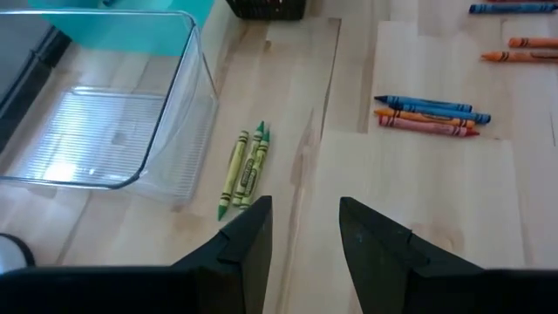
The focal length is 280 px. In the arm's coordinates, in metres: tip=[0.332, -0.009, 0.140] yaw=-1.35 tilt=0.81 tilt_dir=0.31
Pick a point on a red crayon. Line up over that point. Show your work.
Red crayon: pixel (388, 121)
Going straight down, the gripper lands at: (311, 257)
Gap right in the image ≈ 0.082 m
Gap up in the image ≈ 0.123 m
Image right, in the arm's axes = (cos(yaw), sin(yaw)) = (cos(-1.35), sin(-1.35)) = (0.219, -0.976)
Image up, in the arm's axes = (-sin(yaw), cos(yaw)) = (0.976, 0.219)
Move = gap right × image right + gap up × image up = 0.082 × (0.219, -0.976) + 0.123 × (0.976, 0.219) = (0.138, -0.053) m
Goal = tip + move = (0.332, -0.009) + (0.138, -0.053) = (0.470, -0.062) m
Length of the move = √(0.138² + (-0.053)²) = 0.148 m
Lined up to begin with (within 0.02 m)? 0.148 ≥ 0.02, so no
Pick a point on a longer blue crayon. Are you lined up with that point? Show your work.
Longer blue crayon: pixel (388, 99)
Going straight down, the gripper lands at: (311, 257)
Gap right in the image ≈ 0.087 m
Gap up in the image ≈ 0.149 m
Image right, in the arm's axes = (cos(yaw), sin(yaw)) = (cos(-1.35), sin(-1.35)) = (0.219, -0.976)
Image up, in the arm's axes = (-sin(yaw), cos(yaw)) = (0.976, 0.219)
Move = gap right × image right + gap up × image up = 0.087 × (0.219, -0.976) + 0.149 × (0.976, 0.219) = (0.164, -0.052) m
Goal = tip + move = (0.332, -0.009) + (0.164, -0.052) = (0.496, -0.061) m
Length of the move = √(0.164² + (-0.052)²) = 0.172 m
Lined up (within 0.02 m)? 0.172 ≥ 0.02, so no
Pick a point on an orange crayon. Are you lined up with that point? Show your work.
Orange crayon: pixel (417, 117)
Going straight down, the gripper lands at: (311, 257)
Gap right in the image ≈ 0.110 m
Gap up in the image ≈ 0.126 m
Image right, in the arm's axes = (cos(yaw), sin(yaw)) = (cos(-1.35), sin(-1.35)) = (0.219, -0.976)
Image up, in the arm's axes = (-sin(yaw), cos(yaw)) = (0.976, 0.219)
Move = gap right × image right + gap up × image up = 0.110 × (0.219, -0.976) + 0.126 × (0.976, 0.219) = (0.147, -0.080) m
Goal = tip + move = (0.332, -0.009) + (0.147, -0.080) = (0.479, -0.089) m
Length of the move = √(0.147² + (-0.080)²) = 0.167 m
Lined up (within 0.02 m)? 0.167 ≥ 0.02, so no
